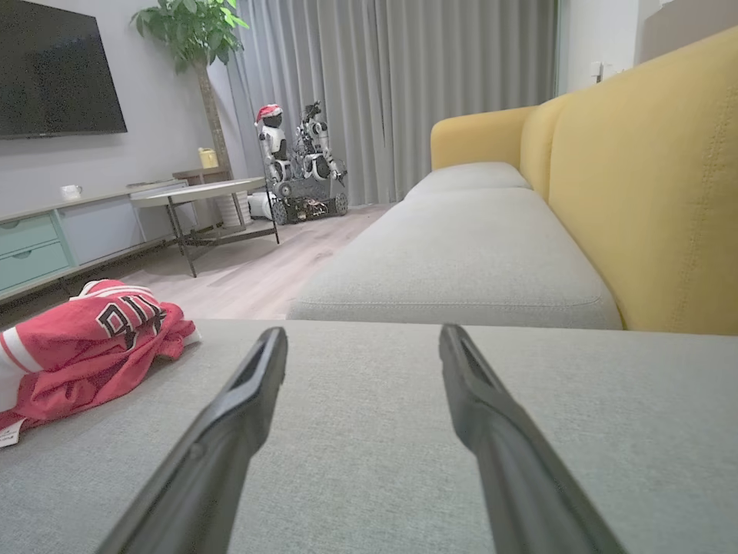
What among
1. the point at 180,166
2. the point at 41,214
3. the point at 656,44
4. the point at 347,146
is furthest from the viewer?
the point at 347,146

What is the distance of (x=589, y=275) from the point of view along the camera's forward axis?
24.98 inches

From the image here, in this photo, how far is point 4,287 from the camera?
66.74 inches

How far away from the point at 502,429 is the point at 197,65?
12.607ft

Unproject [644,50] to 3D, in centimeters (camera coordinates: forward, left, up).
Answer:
(142.8, -100.2, 82.4)

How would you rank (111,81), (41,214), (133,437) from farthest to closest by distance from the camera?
(111,81), (41,214), (133,437)

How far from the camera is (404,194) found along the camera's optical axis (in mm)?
3791

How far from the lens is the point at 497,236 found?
31.73 inches

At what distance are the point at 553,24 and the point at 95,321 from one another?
12.385 feet

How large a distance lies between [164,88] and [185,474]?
3.723 metres

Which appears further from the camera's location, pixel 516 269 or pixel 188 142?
pixel 188 142

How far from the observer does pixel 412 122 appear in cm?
357.3

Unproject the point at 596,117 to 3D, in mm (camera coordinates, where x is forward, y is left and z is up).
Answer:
(838, -485, 339)

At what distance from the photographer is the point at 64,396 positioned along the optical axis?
33.2cm

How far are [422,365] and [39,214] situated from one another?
2328 millimetres

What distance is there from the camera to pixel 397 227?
3.257 feet

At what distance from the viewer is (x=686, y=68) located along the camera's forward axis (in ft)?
1.607

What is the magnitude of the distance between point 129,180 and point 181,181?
1.146 feet

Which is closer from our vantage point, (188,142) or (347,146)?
(188,142)

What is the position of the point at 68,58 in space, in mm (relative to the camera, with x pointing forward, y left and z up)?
(2235, 1790, 1301)

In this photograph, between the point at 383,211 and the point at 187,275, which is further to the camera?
the point at 383,211

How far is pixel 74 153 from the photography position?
2.347m

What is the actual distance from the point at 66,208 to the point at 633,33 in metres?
2.725
